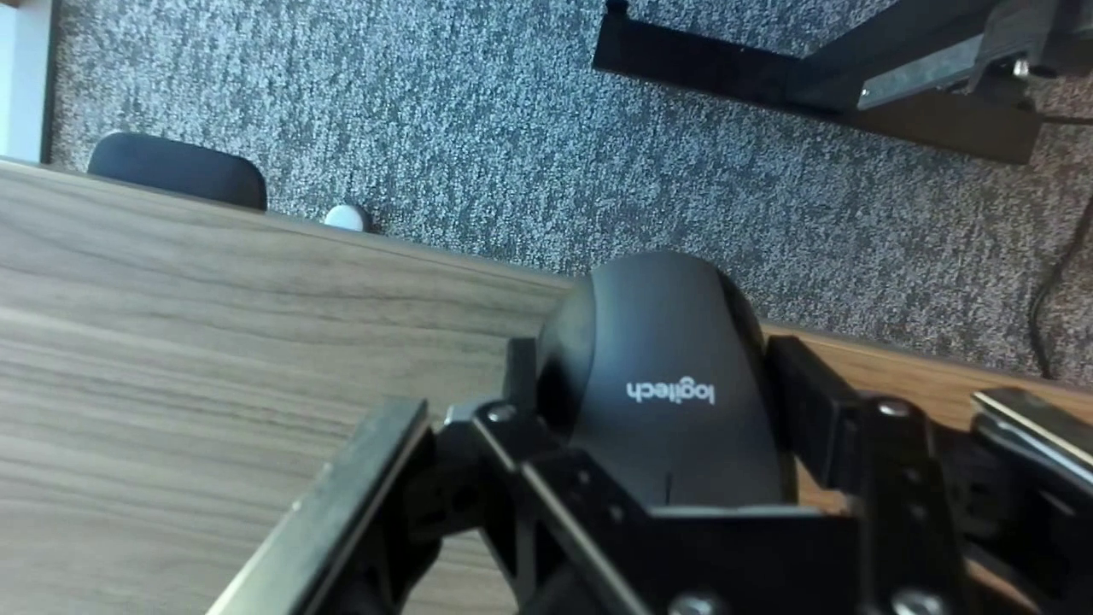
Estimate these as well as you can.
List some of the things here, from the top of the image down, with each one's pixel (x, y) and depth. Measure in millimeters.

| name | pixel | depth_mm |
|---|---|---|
| black metal stand | [973, 125] | 848 |
| black plastic object | [145, 161] | 250 |
| small white round object | [342, 216] | 929 |
| black plastic object | [651, 366] | 157 |

